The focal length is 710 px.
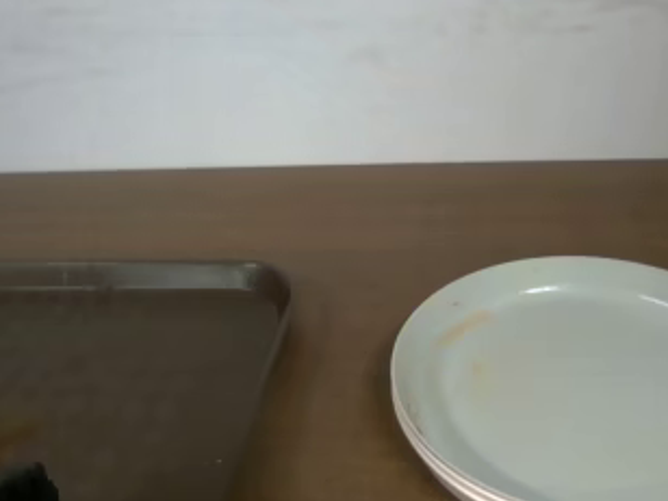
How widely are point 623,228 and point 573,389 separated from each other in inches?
7.46

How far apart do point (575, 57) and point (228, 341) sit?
0.354 metres

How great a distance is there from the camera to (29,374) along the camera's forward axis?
16.23 inches

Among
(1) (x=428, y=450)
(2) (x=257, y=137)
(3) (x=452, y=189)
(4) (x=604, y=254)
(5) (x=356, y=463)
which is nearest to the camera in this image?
(1) (x=428, y=450)

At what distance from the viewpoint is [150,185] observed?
2.073ft

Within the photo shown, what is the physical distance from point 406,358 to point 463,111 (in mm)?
302

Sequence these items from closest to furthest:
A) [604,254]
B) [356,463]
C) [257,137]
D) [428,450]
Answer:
1. [428,450]
2. [356,463]
3. [604,254]
4. [257,137]

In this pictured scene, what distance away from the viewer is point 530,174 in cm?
57.1

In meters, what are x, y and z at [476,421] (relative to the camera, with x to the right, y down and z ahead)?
(0.067, 0.080, 0.325)

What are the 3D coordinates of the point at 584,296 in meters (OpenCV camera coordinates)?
(0.141, 0.026, 0.385)

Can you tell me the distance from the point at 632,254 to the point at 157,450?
31.4 centimetres

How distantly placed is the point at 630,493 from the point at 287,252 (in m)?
0.286

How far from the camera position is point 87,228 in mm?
569

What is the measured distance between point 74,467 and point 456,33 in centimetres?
41.4

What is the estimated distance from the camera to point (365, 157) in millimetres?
622

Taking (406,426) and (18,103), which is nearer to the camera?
(406,426)

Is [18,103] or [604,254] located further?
[18,103]

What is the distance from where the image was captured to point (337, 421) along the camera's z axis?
0.349 meters

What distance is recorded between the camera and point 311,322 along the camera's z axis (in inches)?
16.74

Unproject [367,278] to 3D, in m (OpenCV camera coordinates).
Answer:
(0.023, 0.018, 0.460)

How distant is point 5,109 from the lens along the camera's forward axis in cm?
66.0

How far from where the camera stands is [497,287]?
1.278ft

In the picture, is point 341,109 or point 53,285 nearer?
point 53,285
